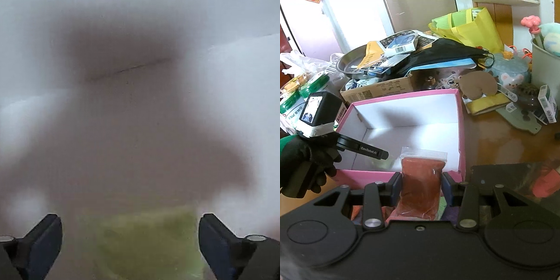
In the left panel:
Q1. Which object lies further away from the lens, the point at [246, 268] or the point at [173, 165]?
A1. The point at [173, 165].

Q2. How far off is the point at [20, 167] from the point at [55, 170]?
A2. Approx. 2.2 centimeters.

Q3. Please report the distance between the lens and the point at [12, 134].
A3. Approx. 21.3 centimeters.

Q4. What's the camera's distance to the point at [55, 170]?
A4. Approx. 20.5 centimeters.

Q5. Camera distance of the point at [20, 167]?
A5. Approx. 20.5 centimeters.

